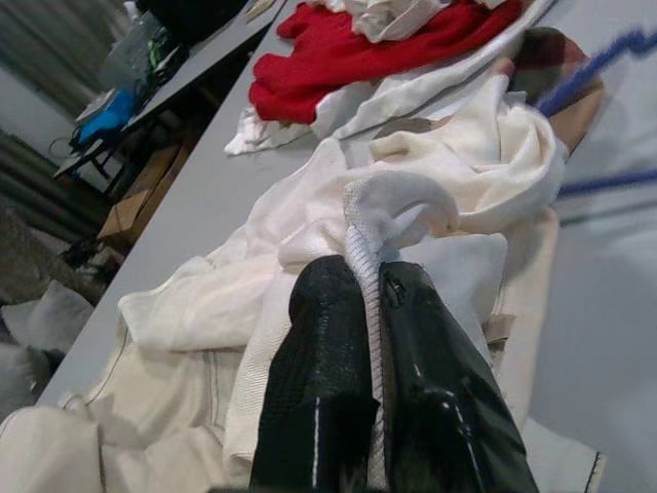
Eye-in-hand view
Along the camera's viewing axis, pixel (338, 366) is 6.3 cm out.
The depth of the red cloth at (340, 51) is 43.3 cm.
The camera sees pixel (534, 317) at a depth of 21.1 cm.
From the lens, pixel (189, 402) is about 31.7 cm away.
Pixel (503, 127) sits 21.7 cm from the camera.
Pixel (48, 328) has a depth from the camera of 110.9 cm.
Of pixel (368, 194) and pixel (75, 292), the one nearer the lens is pixel (368, 194).
